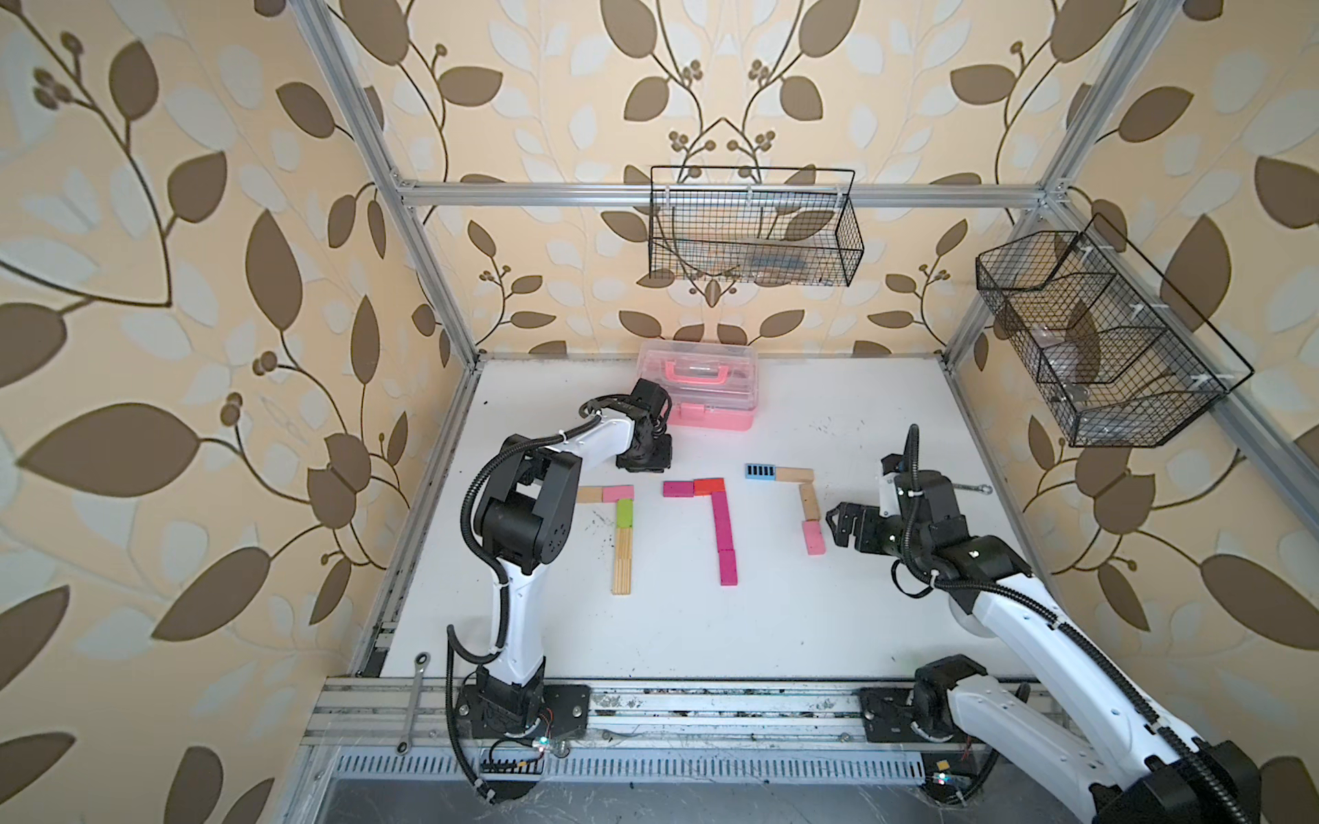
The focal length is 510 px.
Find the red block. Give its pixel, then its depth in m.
(701, 486), 0.991 m
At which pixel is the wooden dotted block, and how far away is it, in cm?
(811, 500), 98.1 cm
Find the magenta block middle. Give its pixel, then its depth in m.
(721, 511), 0.971 m
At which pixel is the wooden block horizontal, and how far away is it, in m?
(804, 474), 1.015 m
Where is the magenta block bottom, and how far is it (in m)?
(729, 571), 0.890 m
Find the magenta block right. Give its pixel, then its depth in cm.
(723, 535), 92.9 cm
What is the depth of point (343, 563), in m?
0.829
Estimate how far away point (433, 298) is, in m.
1.108
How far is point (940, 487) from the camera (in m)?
0.612
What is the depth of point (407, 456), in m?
1.005
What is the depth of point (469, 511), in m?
0.499
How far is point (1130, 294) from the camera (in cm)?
73.4
